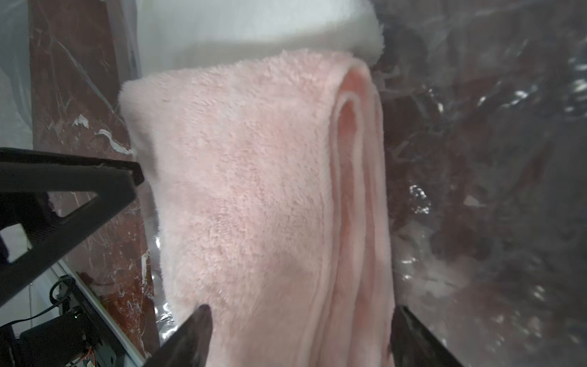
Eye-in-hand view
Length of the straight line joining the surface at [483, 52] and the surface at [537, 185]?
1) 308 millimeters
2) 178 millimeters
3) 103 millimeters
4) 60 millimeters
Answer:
4)
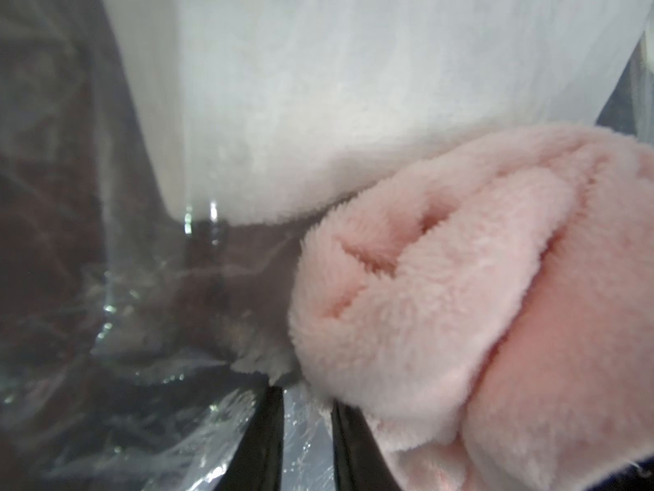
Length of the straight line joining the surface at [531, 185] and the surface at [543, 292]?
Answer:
28 millimeters
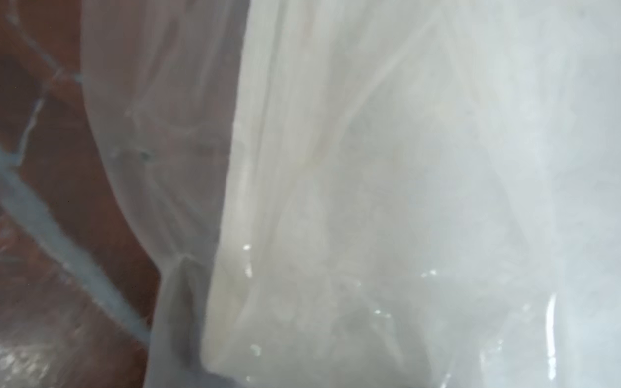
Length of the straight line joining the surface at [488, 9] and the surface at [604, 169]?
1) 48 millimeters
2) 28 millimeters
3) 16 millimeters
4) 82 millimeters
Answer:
1)
